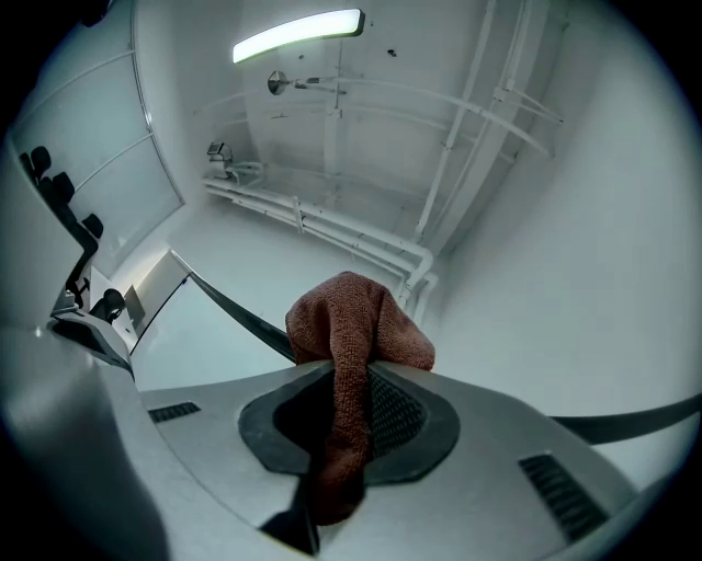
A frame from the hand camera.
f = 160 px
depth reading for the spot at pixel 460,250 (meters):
1.67
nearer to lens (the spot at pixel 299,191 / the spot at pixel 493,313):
spot at pixel 493,313
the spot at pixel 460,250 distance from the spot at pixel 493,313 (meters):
1.10
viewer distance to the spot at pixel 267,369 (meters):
1.17
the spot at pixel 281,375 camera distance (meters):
0.08
